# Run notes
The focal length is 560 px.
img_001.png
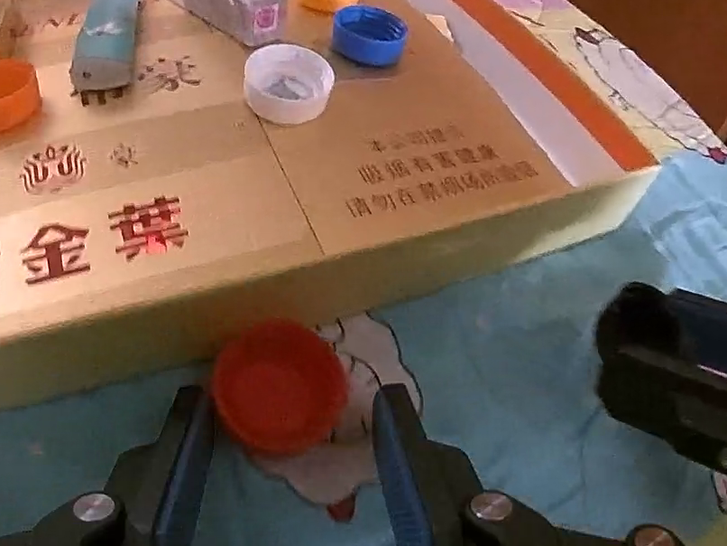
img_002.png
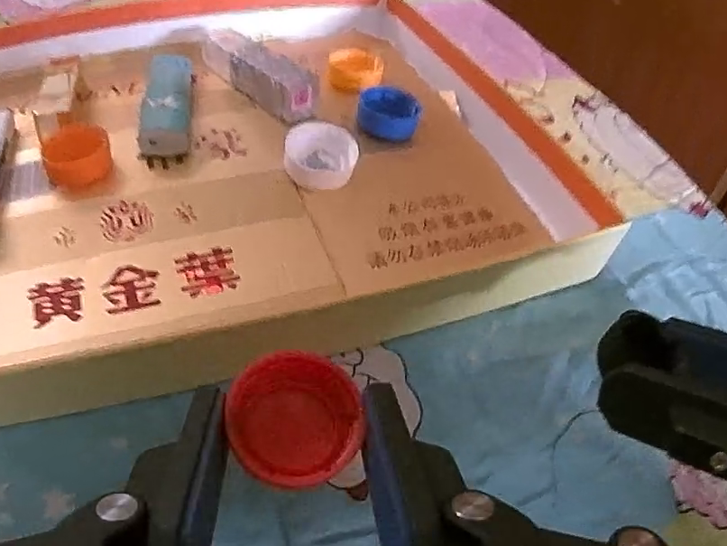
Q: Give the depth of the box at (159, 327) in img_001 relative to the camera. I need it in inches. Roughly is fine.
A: about 4in
